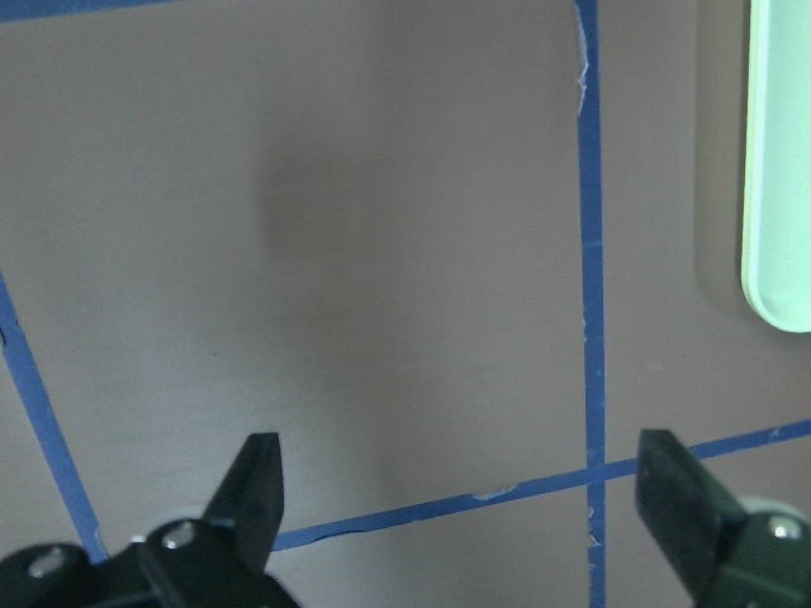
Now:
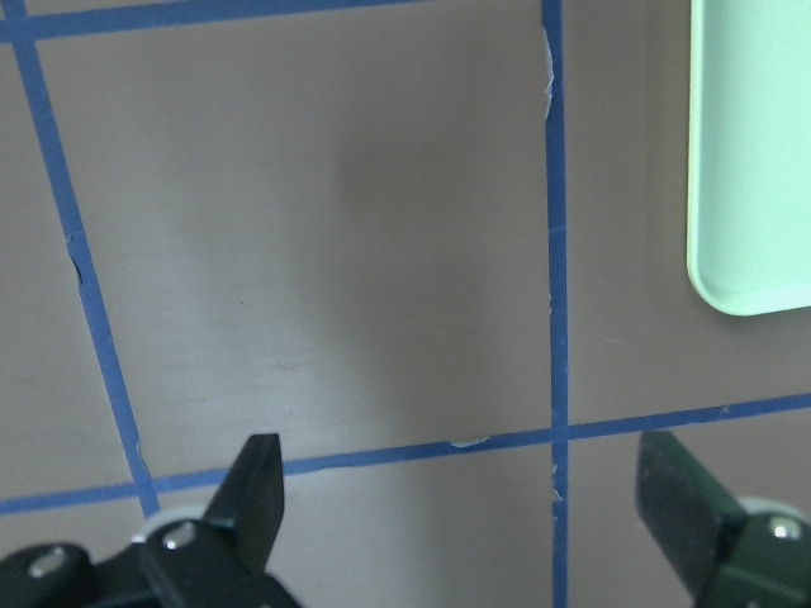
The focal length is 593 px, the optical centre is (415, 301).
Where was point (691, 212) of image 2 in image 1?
[747, 216]
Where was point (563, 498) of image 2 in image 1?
[600, 543]
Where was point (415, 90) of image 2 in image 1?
[418, 83]
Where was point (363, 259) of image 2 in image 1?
[361, 292]
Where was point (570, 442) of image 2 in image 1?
[608, 482]
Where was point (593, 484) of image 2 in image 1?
[633, 525]
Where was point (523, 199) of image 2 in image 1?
[553, 210]
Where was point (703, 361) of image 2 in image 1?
[754, 382]
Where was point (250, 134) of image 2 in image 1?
[212, 147]
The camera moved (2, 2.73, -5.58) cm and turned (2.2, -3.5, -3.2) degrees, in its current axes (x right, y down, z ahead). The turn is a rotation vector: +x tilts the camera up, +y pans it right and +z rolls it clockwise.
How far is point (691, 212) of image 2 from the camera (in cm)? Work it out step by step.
Same point in image 1: (747, 216)
Lens distortion: small
With the camera's turn undone = (747, 216) rotated by (-2.2, 3.5, 3.2) degrees = (799, 257)
Parallax in x = 799 - 691 = 108 px
Pixels from centre = 799 - 415 = 384 px
Depth = (focal length * move right - pixels from centre * move ahead) / parallax = (593 * 2 - 384 * (-5.58)) / 108 = (1186 - (-2142.72)) / 108 = 3328.72 / 108 = 30.8 cm
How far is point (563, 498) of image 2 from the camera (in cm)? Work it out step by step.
Same point in image 1: (600, 543)
Lens distortion: small
With the camera's turn undone = (600, 543) rotated by (-2.2, 3.5, 3.2) degrees = (629, 587)
Parallax in y = 587 - 498 = 89 px
Pixels from centre = 587 - 301 = 286 px
Depth = (focal length * move down - pixels from centre * move ahead) / parallax = (593 * 2.73 - 286 * (-5.58)) / 89 = (1618.89 - (-1595.88)) / 89 = 3214.77 / 89 = 36.1 cm
